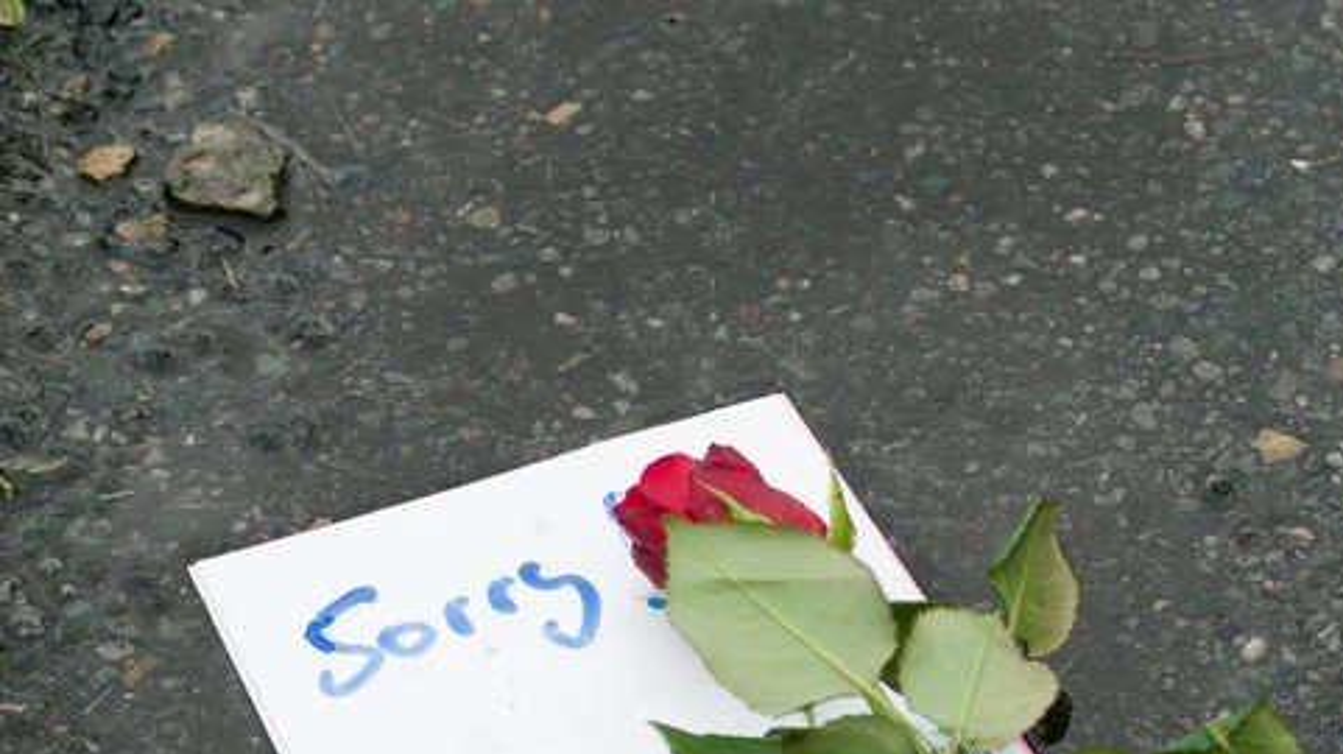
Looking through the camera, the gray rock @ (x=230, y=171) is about 1.140m away.
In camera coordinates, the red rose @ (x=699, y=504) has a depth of 0.968m.
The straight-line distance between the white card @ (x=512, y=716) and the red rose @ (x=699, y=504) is 0.082m.
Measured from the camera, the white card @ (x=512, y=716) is 0.994m away.
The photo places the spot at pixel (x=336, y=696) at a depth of 0.997m.
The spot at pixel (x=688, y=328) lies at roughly 1.105m from the camera.
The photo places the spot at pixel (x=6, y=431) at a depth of 1.064m.
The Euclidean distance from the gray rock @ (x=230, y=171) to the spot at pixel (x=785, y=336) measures 0.187m.
